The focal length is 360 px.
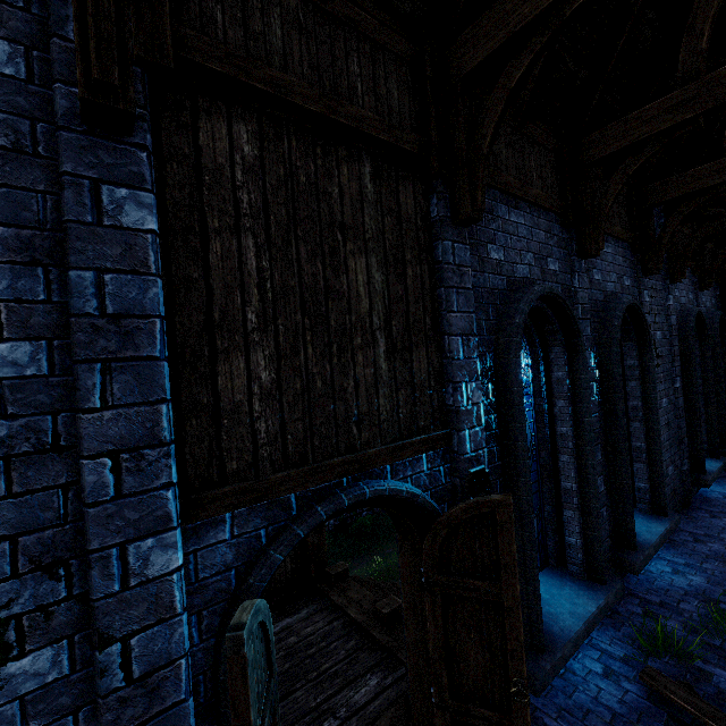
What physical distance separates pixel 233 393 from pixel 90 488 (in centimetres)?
90

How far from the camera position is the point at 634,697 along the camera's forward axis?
4031mm

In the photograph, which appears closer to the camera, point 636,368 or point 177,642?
point 177,642

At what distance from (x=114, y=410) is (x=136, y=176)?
4.32 ft

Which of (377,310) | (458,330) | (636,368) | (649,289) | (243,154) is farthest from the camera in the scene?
(649,289)

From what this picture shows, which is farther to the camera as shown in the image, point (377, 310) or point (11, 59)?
point (377, 310)

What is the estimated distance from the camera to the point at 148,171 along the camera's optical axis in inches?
82.6

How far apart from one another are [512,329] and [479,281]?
654 millimetres

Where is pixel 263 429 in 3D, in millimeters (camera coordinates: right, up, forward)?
(-702, -470, 2568)

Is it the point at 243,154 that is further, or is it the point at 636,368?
the point at 636,368

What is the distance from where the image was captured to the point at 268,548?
2516 millimetres

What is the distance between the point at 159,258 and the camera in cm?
213

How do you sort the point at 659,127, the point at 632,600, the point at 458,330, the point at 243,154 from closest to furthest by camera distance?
the point at 243,154, the point at 458,330, the point at 659,127, the point at 632,600

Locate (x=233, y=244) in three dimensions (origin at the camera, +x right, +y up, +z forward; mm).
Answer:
(-899, 820, 2512)

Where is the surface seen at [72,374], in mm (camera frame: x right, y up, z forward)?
(-1516, -62, 1892)

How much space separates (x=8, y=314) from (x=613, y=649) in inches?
274

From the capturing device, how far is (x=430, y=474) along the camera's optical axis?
142 inches

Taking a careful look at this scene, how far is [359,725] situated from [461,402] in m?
3.71

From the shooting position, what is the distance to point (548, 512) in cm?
541

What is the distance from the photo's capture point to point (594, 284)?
6.09m

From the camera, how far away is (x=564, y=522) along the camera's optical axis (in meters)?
5.26

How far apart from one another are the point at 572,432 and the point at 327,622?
15.3 ft

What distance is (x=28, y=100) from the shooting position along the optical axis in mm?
1851
